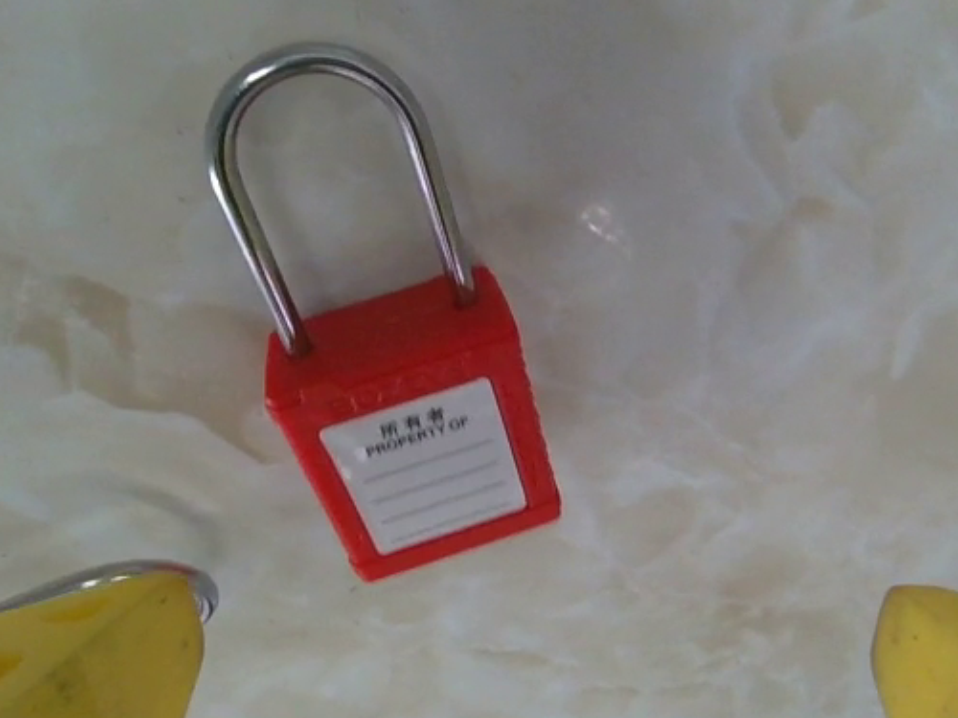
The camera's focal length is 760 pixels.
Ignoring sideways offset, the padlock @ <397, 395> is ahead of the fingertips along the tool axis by 2.8 cm.
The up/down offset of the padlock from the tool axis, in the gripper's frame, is 1.5 cm up.
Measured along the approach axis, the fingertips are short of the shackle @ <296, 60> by 4.0 cm.
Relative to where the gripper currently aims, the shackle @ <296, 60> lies 3.3 cm left and 6.1 cm up.
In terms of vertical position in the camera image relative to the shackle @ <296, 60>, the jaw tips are further down.
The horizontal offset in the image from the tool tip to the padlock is 2.0 cm left.
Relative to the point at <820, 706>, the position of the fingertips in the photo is higher.
